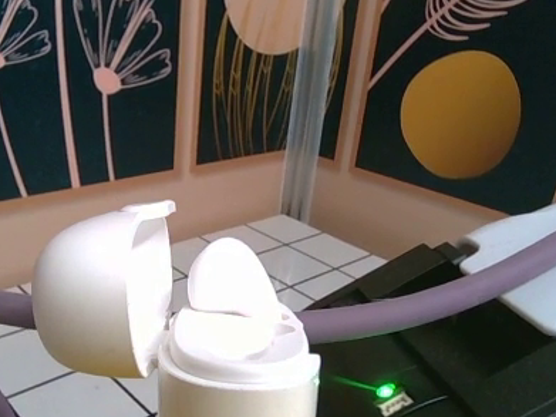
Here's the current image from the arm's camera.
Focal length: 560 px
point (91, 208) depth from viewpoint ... 750 millimetres.
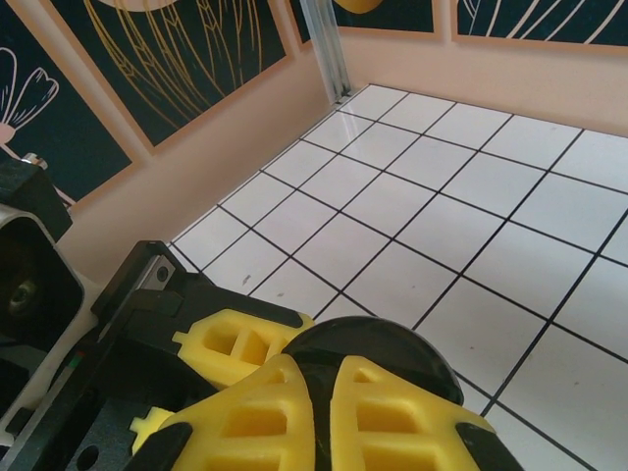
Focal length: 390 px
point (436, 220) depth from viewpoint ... 507 millimetres.
